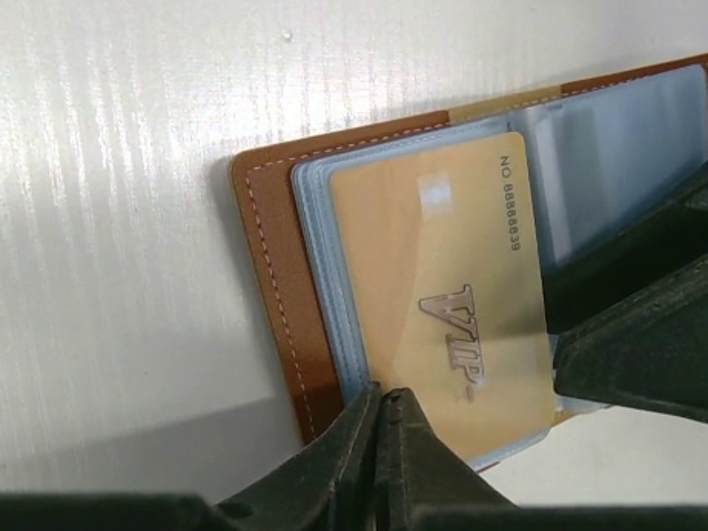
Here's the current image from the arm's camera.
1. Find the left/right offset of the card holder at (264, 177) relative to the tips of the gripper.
25 mm to the left
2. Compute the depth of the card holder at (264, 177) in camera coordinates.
Approx. 131 mm
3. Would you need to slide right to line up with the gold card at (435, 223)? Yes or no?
Yes
